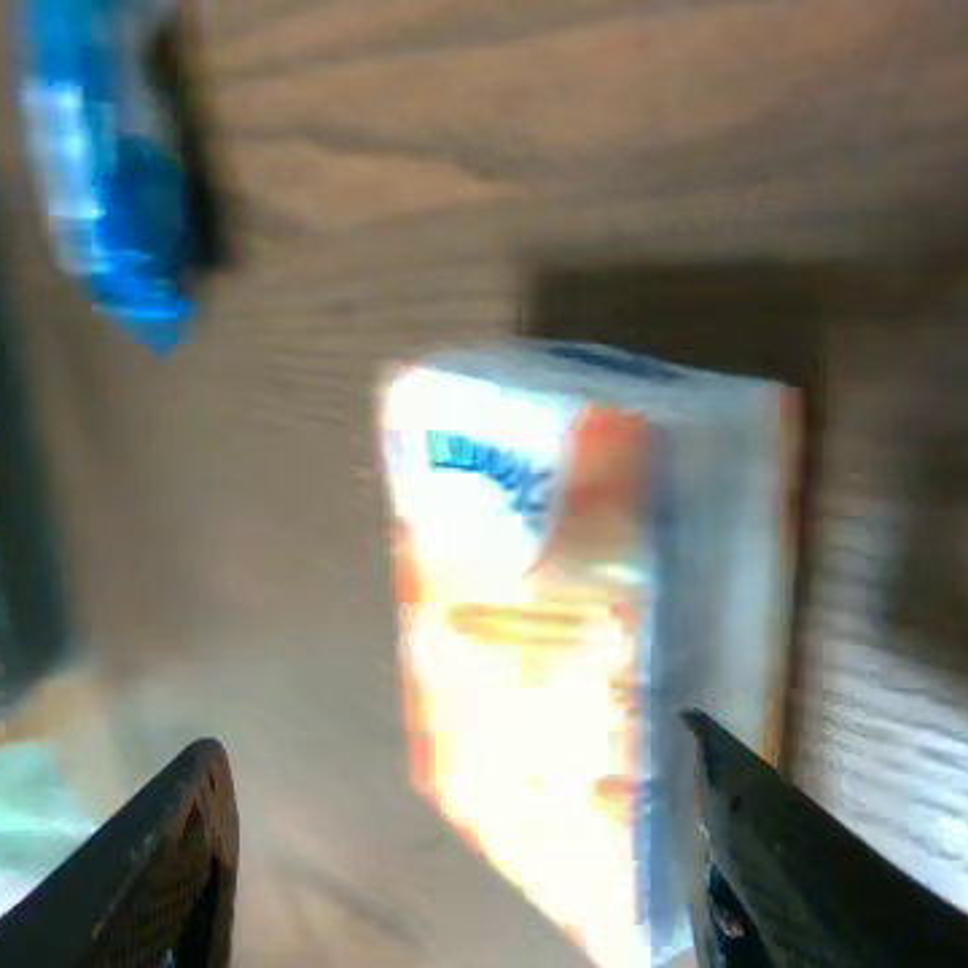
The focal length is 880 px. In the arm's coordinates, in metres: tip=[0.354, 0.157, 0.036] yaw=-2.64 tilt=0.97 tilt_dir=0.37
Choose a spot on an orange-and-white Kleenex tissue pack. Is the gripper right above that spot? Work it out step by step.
Orange-and-white Kleenex tissue pack: at (587, 458)
Where the gripper would land: (581, 731)
Gap right in the image ≈ -0.001 m
Gap up in the image ≈ 0.035 m
Image right, in the arm's axes = (cos(yaw), sin(yaw)) = (cos(-2.64), sin(-2.64)) = (-0.877, -0.481)
Image up, in the arm's axes = (-sin(yaw), cos(yaw)) = (0.481, -0.877)
Move = gap right × image right + gap up × image up = -0.001 × (-0.877, -0.481) + 0.035 × (0.481, -0.877) = (0.018, -0.030) m
New position = tip + move = (0.354, 0.157) + (0.018, -0.030) = (0.372, 0.127) m
Distance to move = √(0.018² + (-0.030)²) = 0.035 m
Lined up (within 0.02 m)? 0.035 ≥ 0.02, so no
